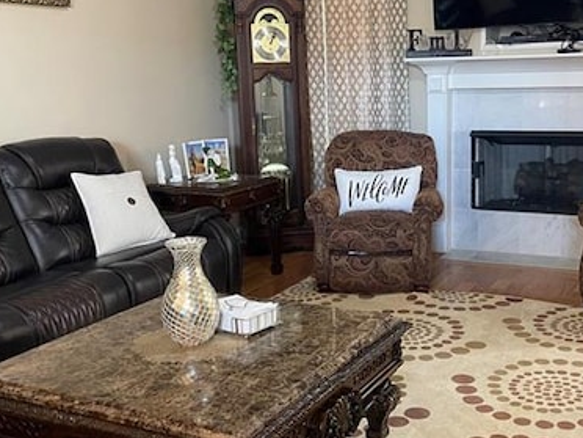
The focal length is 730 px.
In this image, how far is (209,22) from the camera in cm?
530

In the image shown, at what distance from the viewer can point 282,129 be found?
5.35 metres

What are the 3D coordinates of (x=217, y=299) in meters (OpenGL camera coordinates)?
(-0.23, -0.25, -2.32)

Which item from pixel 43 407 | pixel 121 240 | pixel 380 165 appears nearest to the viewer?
pixel 43 407

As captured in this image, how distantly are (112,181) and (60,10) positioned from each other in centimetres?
107

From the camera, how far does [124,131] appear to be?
183 inches

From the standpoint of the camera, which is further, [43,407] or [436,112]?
[436,112]

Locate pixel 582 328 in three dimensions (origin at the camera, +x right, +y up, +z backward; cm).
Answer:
(145, -55, -354)

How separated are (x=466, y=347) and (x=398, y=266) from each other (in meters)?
0.90

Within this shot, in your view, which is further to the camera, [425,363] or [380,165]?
[380,165]

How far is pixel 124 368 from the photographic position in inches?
83.4

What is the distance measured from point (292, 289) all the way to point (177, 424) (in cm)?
268

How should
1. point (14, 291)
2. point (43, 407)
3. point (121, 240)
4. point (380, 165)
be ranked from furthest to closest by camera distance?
point (380, 165), point (121, 240), point (14, 291), point (43, 407)

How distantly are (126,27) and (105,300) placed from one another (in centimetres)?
214

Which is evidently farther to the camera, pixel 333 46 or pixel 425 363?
pixel 333 46

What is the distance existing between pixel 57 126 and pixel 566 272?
3.22m

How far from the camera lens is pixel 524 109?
4.97 meters

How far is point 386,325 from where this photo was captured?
239cm

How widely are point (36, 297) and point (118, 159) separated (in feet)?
4.71

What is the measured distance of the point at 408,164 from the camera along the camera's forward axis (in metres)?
4.60

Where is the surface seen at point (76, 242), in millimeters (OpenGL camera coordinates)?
(-1022, -112, -3645)

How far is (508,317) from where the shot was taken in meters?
3.76

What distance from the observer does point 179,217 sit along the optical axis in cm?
402
